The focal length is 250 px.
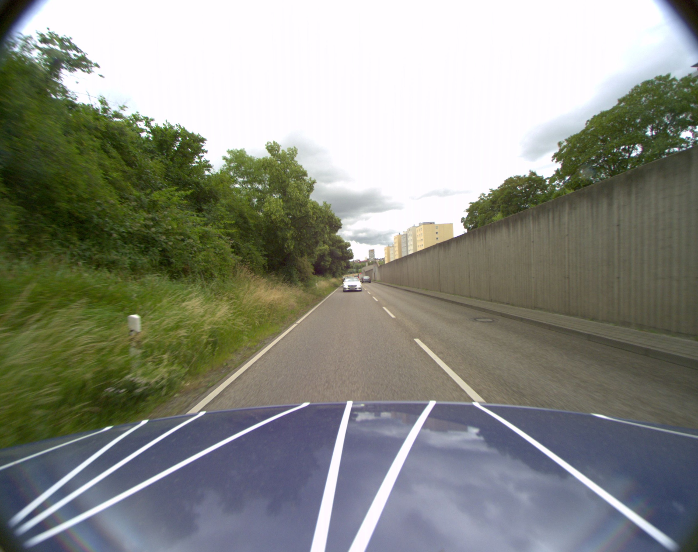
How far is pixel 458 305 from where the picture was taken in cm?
1147

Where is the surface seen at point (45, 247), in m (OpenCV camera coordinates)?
(-6.06, -0.62, 4.86)

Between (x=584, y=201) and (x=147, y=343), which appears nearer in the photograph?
(x=147, y=343)

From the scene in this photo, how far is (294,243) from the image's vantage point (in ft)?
51.5

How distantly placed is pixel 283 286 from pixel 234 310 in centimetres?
711

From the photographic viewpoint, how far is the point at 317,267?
1540 inches

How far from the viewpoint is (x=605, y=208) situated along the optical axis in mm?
5567

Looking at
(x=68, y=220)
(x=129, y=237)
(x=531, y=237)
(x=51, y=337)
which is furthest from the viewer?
(x=531, y=237)

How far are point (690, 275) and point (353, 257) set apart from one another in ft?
112

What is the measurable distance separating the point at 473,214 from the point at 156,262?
65469 mm

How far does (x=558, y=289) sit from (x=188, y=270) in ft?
35.8

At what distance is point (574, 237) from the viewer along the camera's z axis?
21.0 feet

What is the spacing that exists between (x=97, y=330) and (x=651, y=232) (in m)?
9.81

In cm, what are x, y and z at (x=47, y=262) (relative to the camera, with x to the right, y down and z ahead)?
(-554, -29, 448)

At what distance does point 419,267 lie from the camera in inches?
837

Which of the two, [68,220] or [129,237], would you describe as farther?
[129,237]

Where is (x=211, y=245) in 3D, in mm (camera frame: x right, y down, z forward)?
(-5237, -1254, 9247)

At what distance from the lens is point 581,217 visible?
244 inches

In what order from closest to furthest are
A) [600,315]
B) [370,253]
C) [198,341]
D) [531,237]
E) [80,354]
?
[80,354] → [198,341] → [600,315] → [531,237] → [370,253]

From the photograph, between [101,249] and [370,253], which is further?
[370,253]

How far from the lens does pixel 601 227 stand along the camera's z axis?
5.67 meters

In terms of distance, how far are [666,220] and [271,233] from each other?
1649cm

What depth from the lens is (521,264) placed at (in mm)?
8455
